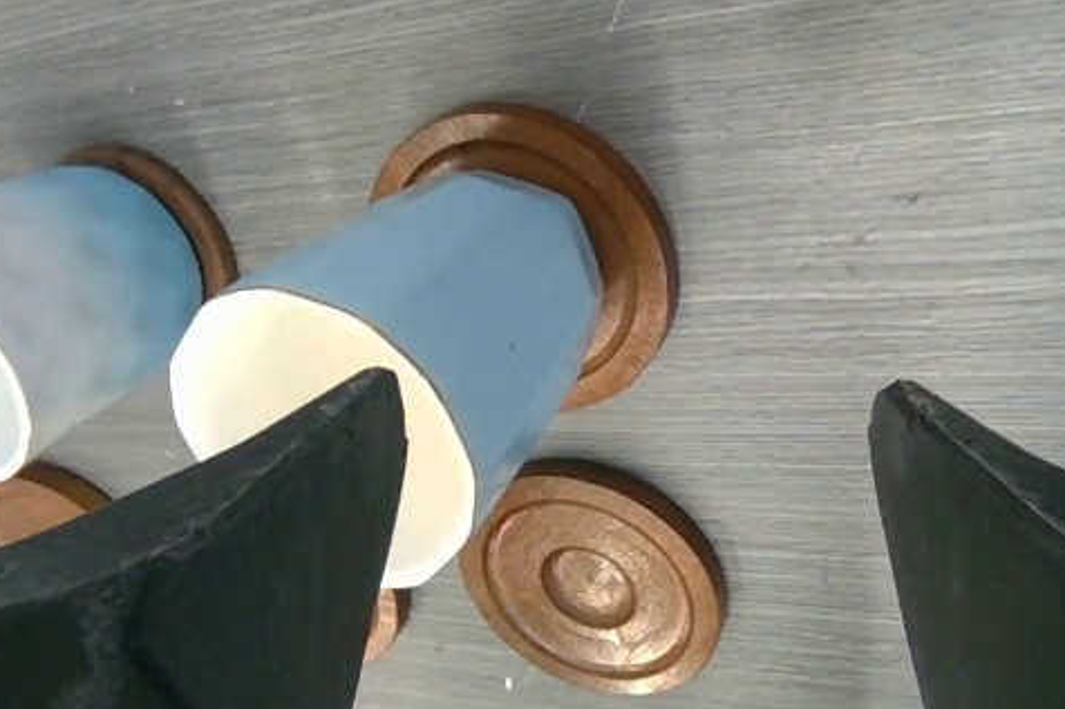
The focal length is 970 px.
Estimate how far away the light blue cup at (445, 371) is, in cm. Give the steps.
True size: about 7.7 cm
Edge pixels: (282, 259), (539, 437)
Size in pixels = sqrt((539 - 282)^2 + (437 - 259)^2) = 313 px
Distance from the camera = focal length * true size / size in pixels = 970 * 7.7 / 313 = 23.9 cm
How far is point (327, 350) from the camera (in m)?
0.212
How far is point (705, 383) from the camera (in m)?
0.331
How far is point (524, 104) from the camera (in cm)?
30.7
